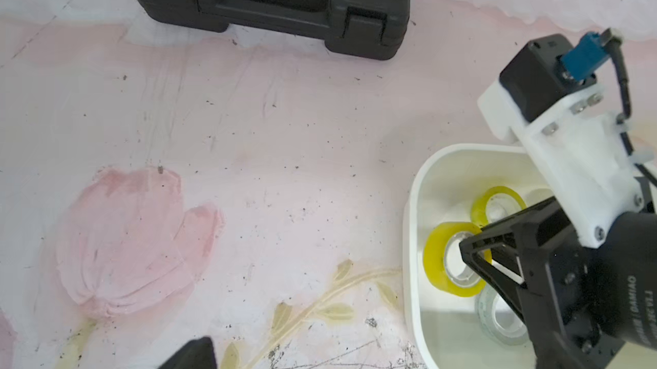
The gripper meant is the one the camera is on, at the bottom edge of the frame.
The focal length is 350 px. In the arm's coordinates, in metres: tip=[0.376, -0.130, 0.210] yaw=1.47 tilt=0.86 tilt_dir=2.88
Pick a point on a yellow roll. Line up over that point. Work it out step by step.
Yellow roll: pixel (445, 233)
Spot straight below the gripper: (332, 326)
Offset right in the picture ≈ 0.089 m
Offset up in the picture ≈ 0.066 m
Picture right, in the arm's axes = (cos(yaw), sin(yaw)) = (cos(1.47), sin(1.47)) = (0.101, 0.995)
Picture up, in the arm's axes = (-sin(yaw), cos(yaw)) = (-0.995, 0.101)
Move = offset right × picture right + offset up × picture up = 0.089 × (0.101, 0.995) + 0.066 × (-0.995, 0.101) = (-0.057, 0.095) m
New position = tip + move = (0.376, -0.130) + (-0.057, 0.095) = (0.319, -0.035) m
Distance to move = √((-0.057)² + 0.095²) = 0.111 m
Lined up already (within 0.02 m)? 0.111 ≥ 0.02, so no
